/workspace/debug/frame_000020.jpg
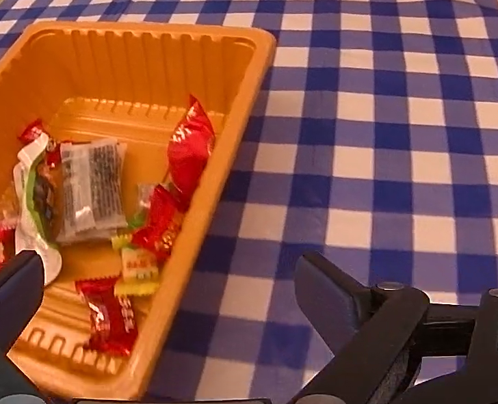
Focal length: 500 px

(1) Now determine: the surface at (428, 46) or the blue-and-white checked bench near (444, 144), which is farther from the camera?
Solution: the surface at (428, 46)
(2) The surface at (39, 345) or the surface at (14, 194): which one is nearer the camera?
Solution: the surface at (39, 345)
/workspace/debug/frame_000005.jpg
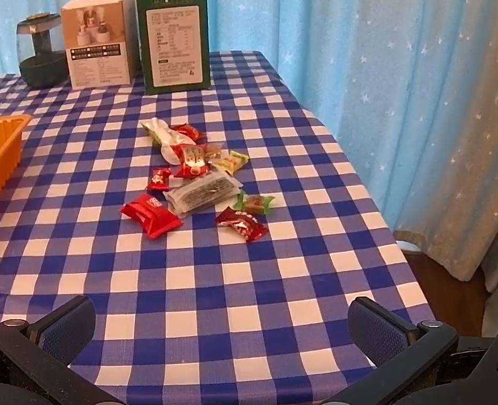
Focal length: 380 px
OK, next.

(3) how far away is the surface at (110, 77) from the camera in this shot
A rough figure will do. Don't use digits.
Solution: seventy-four centimetres
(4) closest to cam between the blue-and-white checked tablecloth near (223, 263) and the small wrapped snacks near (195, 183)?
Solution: the blue-and-white checked tablecloth
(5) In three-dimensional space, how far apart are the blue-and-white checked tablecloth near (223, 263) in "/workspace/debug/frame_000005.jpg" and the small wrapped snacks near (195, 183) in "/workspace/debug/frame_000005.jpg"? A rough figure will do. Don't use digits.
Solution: twelve centimetres
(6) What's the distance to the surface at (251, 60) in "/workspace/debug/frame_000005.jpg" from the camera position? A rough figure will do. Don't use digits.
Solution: eighty-seven centimetres
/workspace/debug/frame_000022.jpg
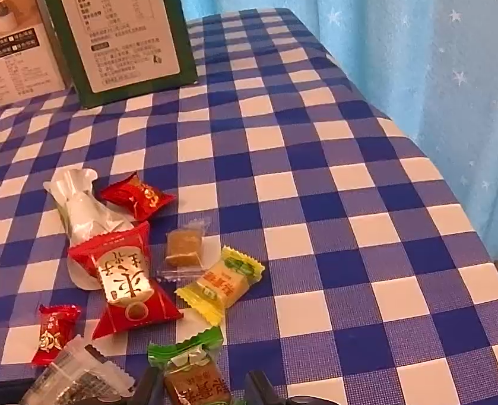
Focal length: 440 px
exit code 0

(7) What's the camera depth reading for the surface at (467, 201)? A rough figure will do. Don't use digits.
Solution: eighty-three centimetres
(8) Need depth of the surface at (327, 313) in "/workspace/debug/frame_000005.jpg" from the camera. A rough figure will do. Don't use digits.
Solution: thirty-four centimetres
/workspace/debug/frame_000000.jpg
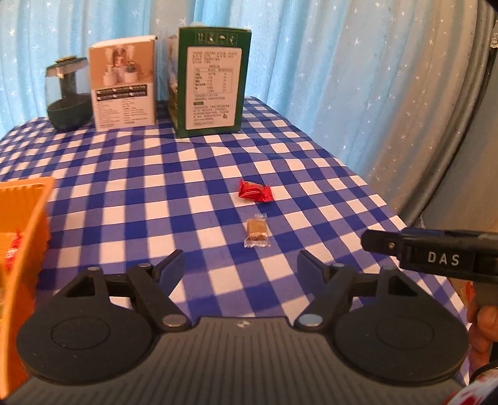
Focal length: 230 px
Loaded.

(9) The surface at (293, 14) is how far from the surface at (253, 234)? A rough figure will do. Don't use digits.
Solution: seventy-one centimetres
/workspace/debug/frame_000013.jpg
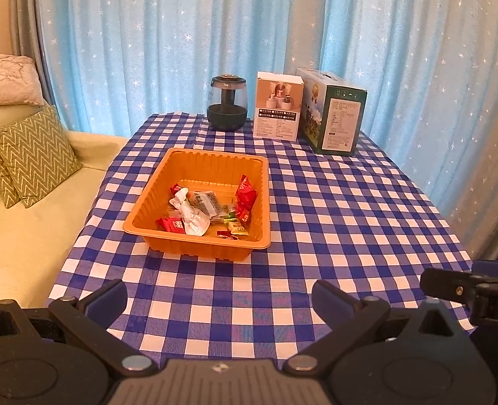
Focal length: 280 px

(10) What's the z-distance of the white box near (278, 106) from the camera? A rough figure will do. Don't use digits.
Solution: seventy-eight centimetres
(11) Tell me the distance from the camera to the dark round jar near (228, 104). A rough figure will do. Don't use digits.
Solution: eighty-two centimetres
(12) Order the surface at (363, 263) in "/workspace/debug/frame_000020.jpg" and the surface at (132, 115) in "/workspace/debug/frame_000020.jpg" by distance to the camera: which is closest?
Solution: the surface at (363, 263) in "/workspace/debug/frame_000020.jpg"
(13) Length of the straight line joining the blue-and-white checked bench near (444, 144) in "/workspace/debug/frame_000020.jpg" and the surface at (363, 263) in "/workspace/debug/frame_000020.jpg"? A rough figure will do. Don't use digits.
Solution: twelve centimetres
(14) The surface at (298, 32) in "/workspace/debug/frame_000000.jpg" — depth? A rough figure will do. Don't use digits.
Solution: fifty-nine centimetres
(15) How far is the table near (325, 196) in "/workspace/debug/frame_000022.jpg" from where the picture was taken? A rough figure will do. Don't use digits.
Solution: thirty centimetres
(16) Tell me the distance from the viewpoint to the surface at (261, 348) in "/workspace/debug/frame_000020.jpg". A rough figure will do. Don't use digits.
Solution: twenty-eight centimetres
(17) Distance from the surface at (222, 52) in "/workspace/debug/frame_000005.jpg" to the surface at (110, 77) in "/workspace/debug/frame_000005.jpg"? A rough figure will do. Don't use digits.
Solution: thirty centimetres
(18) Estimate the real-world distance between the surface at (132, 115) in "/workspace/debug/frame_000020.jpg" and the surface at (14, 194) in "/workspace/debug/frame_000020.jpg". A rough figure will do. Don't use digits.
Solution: twelve centimetres
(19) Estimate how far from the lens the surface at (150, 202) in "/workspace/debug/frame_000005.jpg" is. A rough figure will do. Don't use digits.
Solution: forty-two centimetres
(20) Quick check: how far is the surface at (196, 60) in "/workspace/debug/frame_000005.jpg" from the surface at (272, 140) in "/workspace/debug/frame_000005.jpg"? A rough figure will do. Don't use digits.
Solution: twenty-four centimetres
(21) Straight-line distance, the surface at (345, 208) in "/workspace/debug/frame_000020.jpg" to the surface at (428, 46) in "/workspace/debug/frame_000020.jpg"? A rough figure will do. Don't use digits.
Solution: eighteen centimetres
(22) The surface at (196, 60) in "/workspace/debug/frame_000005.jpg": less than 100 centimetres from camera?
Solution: yes
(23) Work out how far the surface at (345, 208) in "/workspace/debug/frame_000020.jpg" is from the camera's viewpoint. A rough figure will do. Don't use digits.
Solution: thirty-three centimetres
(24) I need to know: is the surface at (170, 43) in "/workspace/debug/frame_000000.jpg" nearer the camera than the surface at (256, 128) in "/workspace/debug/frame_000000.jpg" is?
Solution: yes
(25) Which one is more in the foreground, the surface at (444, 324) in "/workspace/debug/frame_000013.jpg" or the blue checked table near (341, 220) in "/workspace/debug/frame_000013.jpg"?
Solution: the surface at (444, 324) in "/workspace/debug/frame_000013.jpg"
